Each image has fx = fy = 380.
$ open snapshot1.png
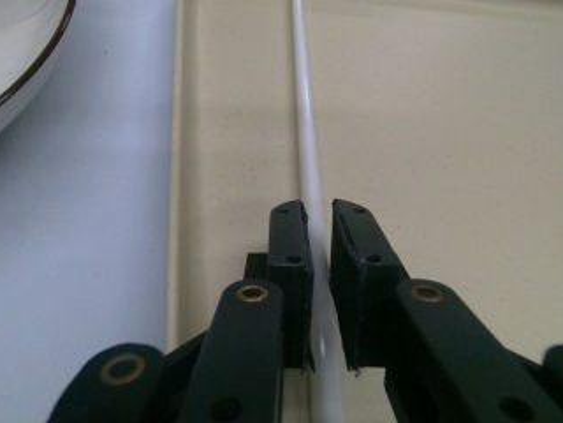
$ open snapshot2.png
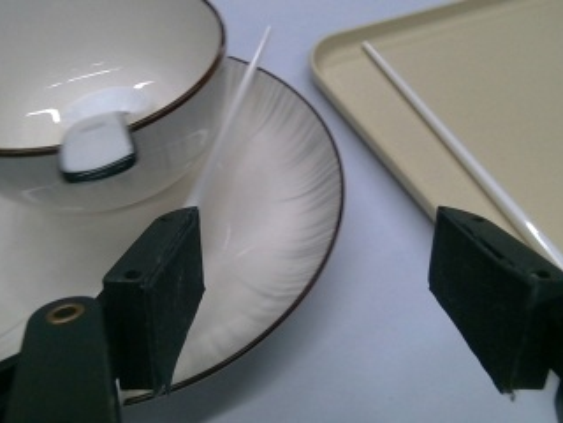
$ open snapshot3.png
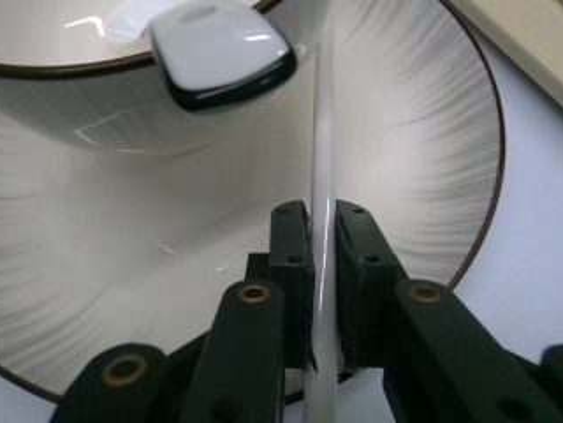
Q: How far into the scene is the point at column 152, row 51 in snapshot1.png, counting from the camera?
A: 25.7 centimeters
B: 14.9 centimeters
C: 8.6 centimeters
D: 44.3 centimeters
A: B
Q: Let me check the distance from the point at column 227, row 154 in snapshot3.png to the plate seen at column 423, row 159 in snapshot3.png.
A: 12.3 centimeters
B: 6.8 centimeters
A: B
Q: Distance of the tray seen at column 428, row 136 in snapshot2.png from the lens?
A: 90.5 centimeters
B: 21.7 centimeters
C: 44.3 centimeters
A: B
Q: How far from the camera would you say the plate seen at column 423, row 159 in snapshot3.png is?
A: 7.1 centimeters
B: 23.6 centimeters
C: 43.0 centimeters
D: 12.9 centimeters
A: D
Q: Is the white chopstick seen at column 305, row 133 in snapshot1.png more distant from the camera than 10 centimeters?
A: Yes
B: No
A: A
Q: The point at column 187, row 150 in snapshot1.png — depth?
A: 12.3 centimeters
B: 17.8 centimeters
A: A
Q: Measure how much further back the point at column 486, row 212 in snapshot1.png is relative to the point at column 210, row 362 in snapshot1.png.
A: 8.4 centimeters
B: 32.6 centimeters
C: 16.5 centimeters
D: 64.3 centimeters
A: A
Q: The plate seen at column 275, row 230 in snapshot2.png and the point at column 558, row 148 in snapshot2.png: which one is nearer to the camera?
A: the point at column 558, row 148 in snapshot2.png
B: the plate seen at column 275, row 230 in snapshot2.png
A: B
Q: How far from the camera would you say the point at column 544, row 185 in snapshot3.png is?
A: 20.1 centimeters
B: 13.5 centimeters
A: B
